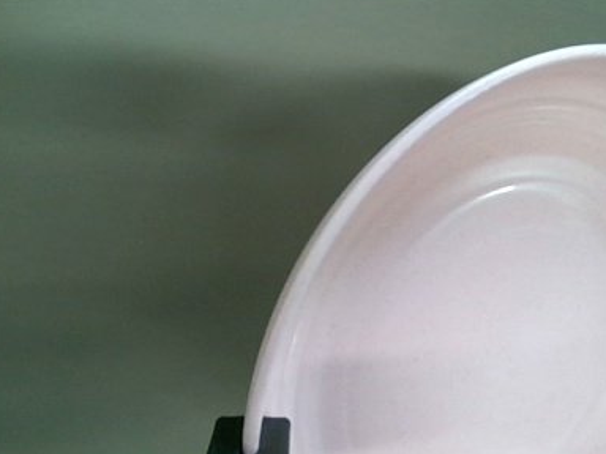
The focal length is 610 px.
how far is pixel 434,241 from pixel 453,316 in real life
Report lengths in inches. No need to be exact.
1
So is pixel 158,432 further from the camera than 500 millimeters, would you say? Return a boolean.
false
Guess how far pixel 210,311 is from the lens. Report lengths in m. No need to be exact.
0.32
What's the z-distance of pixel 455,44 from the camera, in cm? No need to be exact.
29
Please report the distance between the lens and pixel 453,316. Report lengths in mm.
194
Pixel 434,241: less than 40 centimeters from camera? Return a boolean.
true
